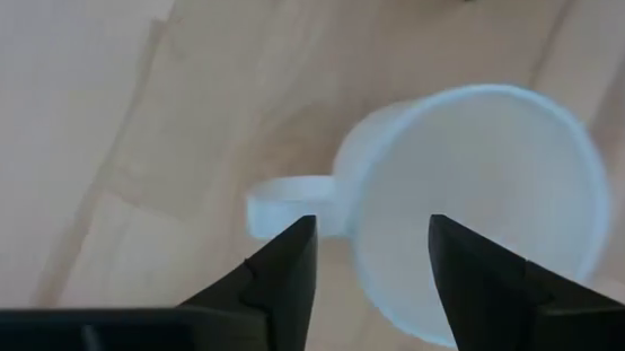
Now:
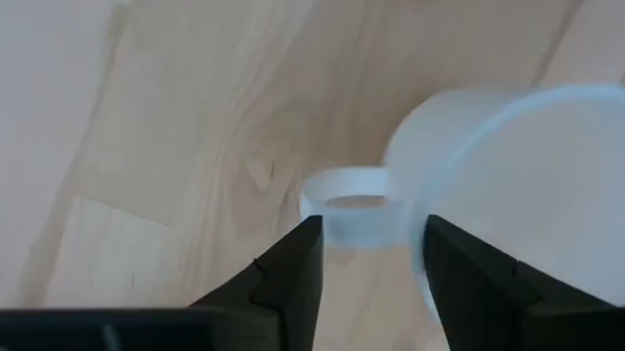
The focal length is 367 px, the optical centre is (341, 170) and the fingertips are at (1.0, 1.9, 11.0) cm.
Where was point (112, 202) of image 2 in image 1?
[136, 202]
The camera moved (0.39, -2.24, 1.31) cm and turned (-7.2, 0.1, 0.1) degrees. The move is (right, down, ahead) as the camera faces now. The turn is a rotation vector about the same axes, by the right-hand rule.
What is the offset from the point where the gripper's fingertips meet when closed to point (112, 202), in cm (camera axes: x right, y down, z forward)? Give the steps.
Same point in image 1: (136, 202)
Lens distortion: small
Without the rotation = (136, 202) rotated by (7.2, -0.1, -0.1) degrees = (136, 156)
Parallax in y = 156 − 202 = -46 px
Pixels from centre = 156 − 170 = -14 px
Depth = (focal length × move down − pixels from centre × move ahead) / parallax = (367 × (-2.24) − (-14) × 1.31) / (-46) = (-822.08 − (-18.34)) / (-46) = -803.74 / (-46) = 17.5 cm
Right of the camera ≈ -11.1 cm
Down from the camera ≈ 1.5 cm
Offset = (right, down, depth) − fingertips = (-11.1, 1.5, 17.5) − (1.0, 1.9, 11.0) = (-12.1, -0.4, 6.5) cm
Between the fingers? no
